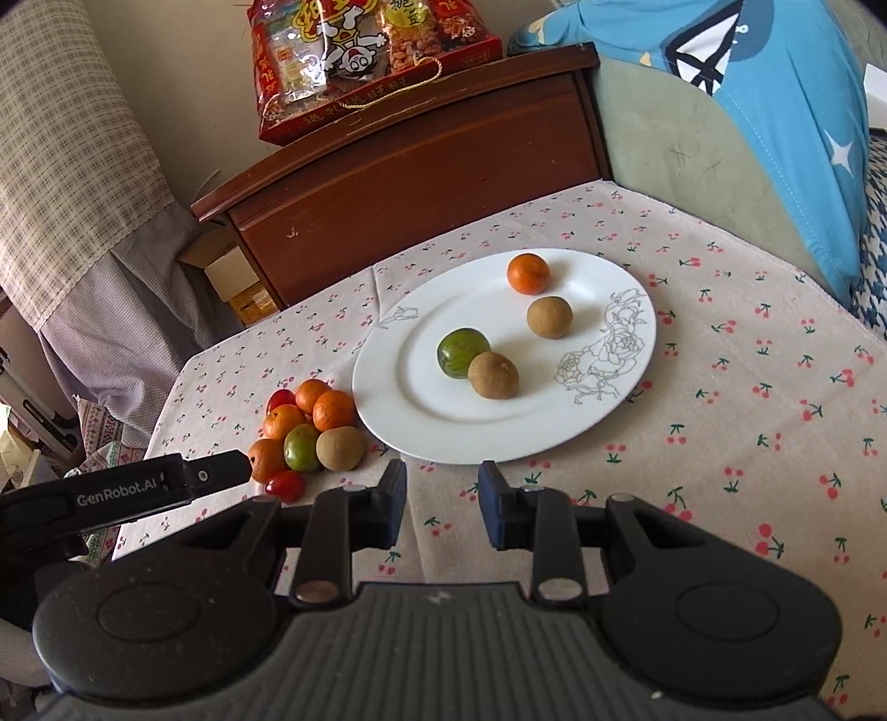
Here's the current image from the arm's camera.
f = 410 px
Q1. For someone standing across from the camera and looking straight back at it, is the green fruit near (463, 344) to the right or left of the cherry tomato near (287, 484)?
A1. left

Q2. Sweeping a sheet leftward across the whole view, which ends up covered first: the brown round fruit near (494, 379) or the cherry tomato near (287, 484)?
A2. the brown round fruit

